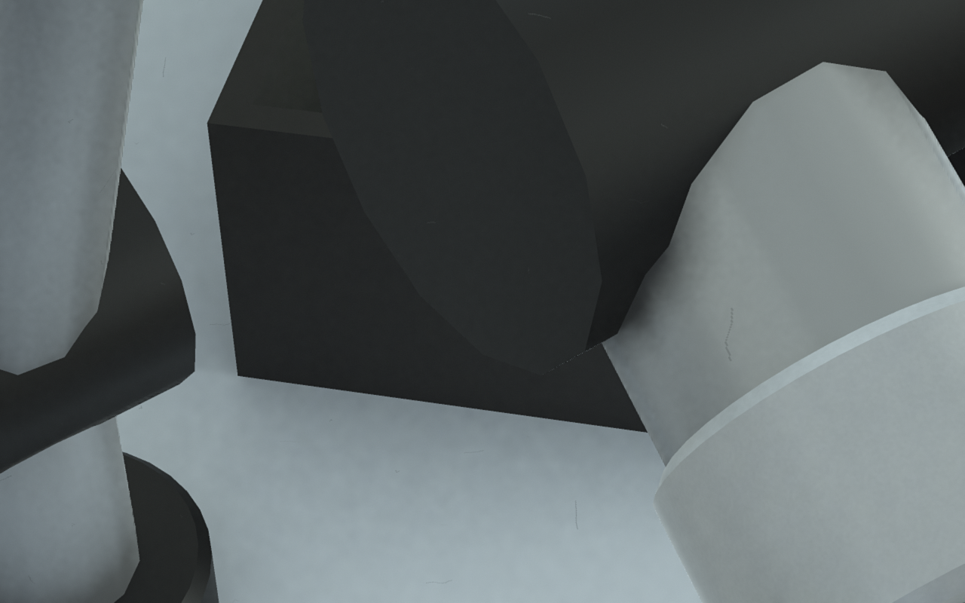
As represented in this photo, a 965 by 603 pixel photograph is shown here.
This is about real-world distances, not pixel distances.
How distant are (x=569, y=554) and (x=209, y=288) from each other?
0.190m

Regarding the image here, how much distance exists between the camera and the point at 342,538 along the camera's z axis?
2.789 feet

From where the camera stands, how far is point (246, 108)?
32.72 inches

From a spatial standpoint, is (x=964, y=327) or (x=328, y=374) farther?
(x=328, y=374)

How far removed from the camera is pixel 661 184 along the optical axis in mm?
381

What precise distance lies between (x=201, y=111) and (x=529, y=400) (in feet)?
0.726

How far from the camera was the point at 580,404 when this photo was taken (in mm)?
881

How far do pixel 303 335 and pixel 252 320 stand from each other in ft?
0.062

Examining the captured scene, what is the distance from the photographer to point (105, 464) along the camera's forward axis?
0.751m

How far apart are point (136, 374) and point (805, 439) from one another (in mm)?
379

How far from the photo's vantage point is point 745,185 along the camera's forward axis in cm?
38.2

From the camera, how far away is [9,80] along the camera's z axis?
22.11 inches

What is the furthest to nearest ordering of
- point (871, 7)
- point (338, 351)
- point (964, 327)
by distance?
point (338, 351)
point (871, 7)
point (964, 327)

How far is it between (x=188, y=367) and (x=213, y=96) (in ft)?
1.035

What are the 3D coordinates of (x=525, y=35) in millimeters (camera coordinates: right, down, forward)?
(6, -40, 369)

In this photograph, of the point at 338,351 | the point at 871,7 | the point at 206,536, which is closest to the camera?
the point at 871,7

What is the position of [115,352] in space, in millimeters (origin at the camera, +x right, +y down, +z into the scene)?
(-105, 15, 706)

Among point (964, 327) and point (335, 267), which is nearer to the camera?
point (964, 327)

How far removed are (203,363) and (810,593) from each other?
56.9cm

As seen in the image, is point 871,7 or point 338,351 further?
point 338,351

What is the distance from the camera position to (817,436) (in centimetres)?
36.6

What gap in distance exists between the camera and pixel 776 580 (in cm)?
36.9

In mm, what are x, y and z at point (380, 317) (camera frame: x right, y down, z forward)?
(-36, 6, 872)
